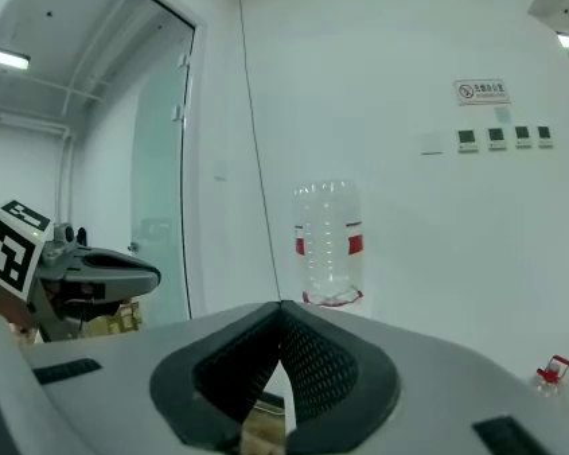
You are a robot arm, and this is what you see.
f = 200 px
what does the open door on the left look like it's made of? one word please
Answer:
glass
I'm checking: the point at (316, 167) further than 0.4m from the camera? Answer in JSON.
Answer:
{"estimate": true}
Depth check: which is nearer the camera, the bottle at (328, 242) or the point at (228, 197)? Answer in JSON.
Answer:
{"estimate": "bottle at (328, 242)"}
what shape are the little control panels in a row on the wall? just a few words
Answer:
small and rectangular
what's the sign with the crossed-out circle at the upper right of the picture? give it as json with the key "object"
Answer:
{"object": "no smoking sign"}
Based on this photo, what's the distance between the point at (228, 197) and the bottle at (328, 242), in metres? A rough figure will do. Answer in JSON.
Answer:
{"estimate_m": 0.66}
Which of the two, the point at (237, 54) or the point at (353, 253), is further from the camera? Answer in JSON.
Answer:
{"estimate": "point at (237, 54)"}
